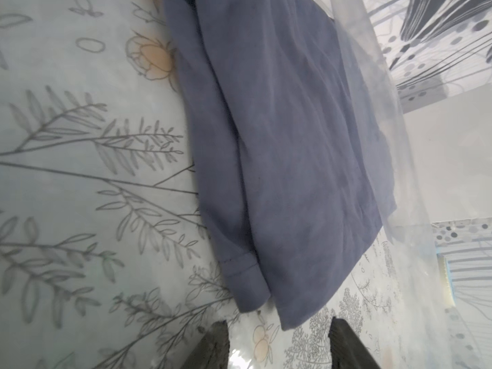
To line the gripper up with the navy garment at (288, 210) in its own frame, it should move 0.7 cm right and 2.7 cm up.
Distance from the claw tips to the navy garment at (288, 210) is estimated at 5.4 cm.
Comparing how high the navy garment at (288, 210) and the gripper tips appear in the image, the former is higher.
